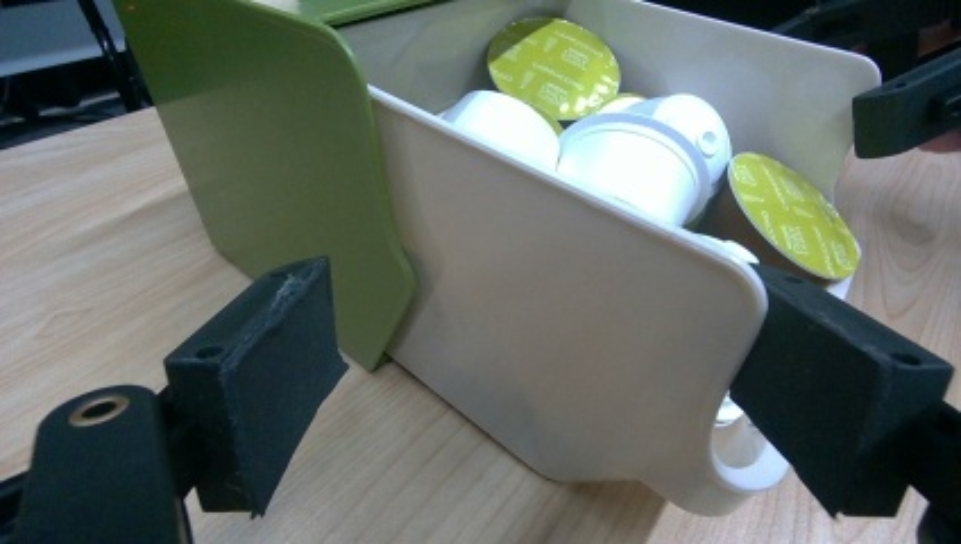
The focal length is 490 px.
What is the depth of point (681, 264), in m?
0.080
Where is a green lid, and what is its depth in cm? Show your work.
Pixel: (551, 62)
Edges: (497, 36), (612, 94)
Apparent size = sqrt((612 - 497)^2 + (94 - 36)^2) = 129 px
Actual size ≈ 5.2 cm
Depth = focal length * actual size / apparent size = 490 * 5.2 / 129 = 19.8 cm
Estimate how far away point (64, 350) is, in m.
0.199
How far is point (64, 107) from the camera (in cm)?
159.3
